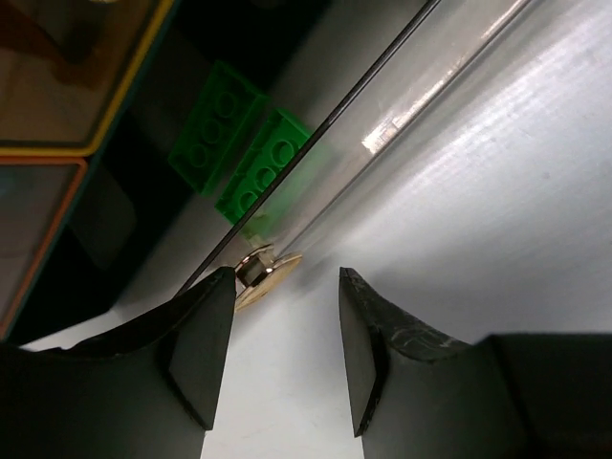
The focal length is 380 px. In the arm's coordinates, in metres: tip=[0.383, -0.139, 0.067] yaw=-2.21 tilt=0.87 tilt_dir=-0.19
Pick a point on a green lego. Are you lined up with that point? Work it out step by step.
Green lego: at (230, 104)
Spot straight below the gripper: (337, 253)
Gap right in the image ~ -0.052 m
Gap up in the image ~ 0.076 m
Image right, in the arm's axes = (cos(yaw), sin(yaw)) = (cos(-2.21), sin(-2.21)) = (-0.597, -0.803)
Image up, in the arm's axes = (-sin(yaw), cos(yaw)) = (0.803, -0.597)
Move = gap right * image right + gap up * image up = -0.052 * (-0.597, -0.803) + 0.076 * (0.803, -0.597) = (0.092, -0.004) m
Target = tip + move = (0.383, -0.139) + (0.092, -0.004) = (0.475, -0.143) m
Distance to move = sqrt(0.092**2 + (-0.004)**2) = 0.092 m
Lined up (within 0.02 m)? 0.092 >= 0.02, so no
